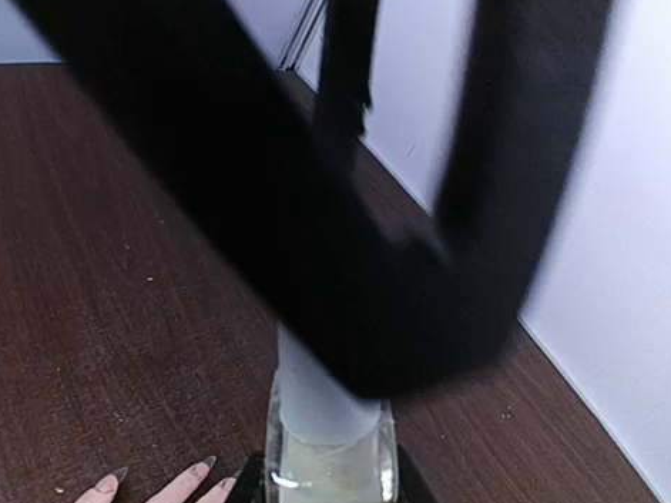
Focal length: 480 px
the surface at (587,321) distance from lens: 56.8 centimeters
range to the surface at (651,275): 50.1 centimeters
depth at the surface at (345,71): 10.1 centimeters
